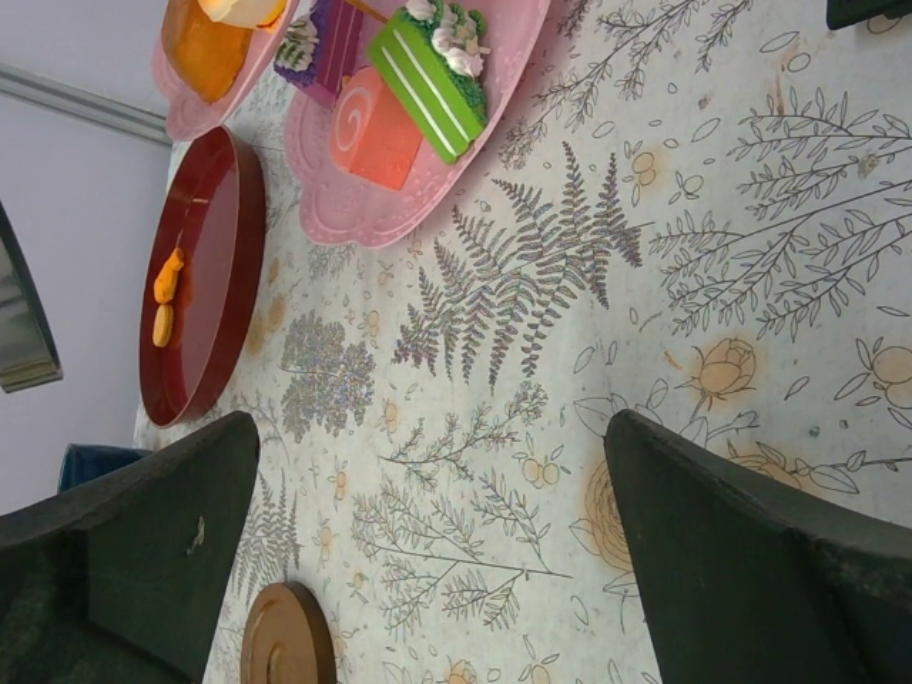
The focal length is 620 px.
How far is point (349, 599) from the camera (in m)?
0.34
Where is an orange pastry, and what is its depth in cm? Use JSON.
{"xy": [204, 43], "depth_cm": 28.7}
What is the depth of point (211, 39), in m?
0.28
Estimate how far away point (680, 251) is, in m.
0.21
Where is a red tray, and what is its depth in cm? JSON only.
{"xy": [213, 217], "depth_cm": 63.7}
